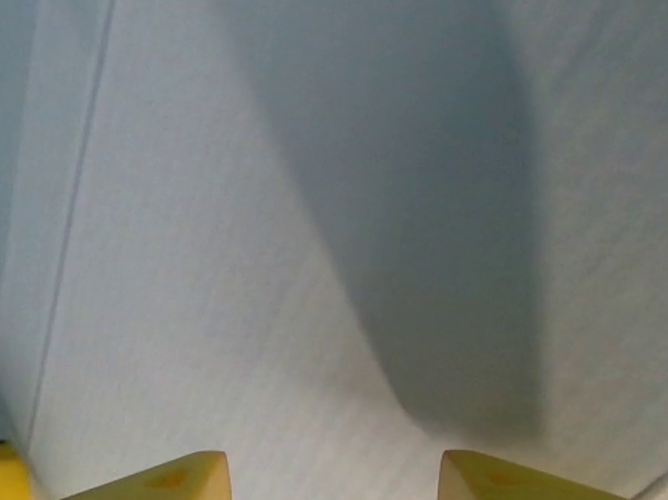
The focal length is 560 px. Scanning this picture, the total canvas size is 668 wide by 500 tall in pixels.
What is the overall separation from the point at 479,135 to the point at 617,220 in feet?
0.09

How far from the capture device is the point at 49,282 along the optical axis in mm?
209

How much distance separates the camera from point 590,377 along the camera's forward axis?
0.325 feet

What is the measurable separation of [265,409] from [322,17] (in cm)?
9.9

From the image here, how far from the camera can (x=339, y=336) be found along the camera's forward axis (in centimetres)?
13.1

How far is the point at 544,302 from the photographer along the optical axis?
0.334ft

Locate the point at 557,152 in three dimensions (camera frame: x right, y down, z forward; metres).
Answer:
(0.038, -0.017, 0.096)

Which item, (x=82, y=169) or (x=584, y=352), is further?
(x=82, y=169)

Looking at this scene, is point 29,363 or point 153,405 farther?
point 29,363

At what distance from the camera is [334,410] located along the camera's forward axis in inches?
5.36

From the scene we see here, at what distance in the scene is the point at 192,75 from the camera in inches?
5.73

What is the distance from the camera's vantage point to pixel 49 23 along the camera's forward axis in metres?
0.18

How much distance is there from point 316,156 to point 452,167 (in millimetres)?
33

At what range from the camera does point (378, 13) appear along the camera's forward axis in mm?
112

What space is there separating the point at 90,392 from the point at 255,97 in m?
0.14

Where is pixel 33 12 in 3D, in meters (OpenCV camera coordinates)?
(-0.099, -0.078, 0.184)

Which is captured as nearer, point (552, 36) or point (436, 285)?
point (552, 36)

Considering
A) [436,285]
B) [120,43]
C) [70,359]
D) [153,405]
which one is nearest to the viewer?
[436,285]

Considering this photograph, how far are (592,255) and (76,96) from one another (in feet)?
0.52

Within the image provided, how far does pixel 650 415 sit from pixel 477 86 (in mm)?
65

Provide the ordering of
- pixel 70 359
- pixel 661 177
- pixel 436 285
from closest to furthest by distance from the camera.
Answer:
1. pixel 661 177
2. pixel 436 285
3. pixel 70 359

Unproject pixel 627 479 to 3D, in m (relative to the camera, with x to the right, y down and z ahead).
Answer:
(0.052, 0.041, 0.098)

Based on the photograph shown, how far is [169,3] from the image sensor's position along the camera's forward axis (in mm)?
146
